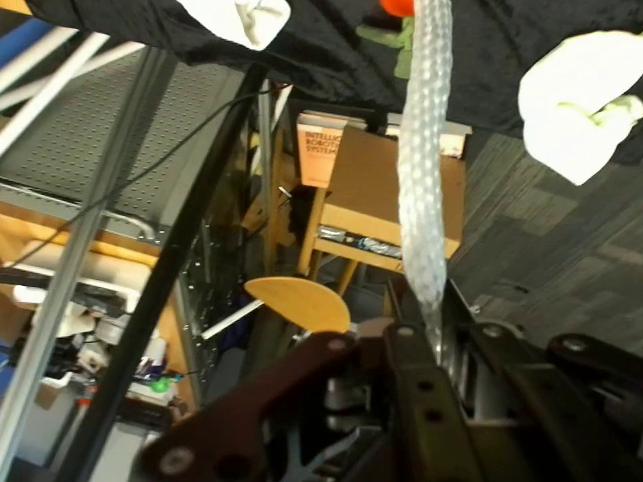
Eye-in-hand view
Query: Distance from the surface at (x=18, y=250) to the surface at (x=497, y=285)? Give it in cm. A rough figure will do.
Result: About 230 centimeters
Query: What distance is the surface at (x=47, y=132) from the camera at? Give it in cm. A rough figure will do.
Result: About 146 centimeters
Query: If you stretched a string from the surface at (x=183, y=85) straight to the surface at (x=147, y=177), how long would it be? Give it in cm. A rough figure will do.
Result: About 40 centimeters
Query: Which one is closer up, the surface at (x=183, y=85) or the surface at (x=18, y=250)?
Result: The surface at (x=18, y=250)
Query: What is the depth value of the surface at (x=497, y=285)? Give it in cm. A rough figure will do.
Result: About 275 centimeters
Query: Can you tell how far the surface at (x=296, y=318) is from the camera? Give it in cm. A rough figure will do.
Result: About 176 centimeters
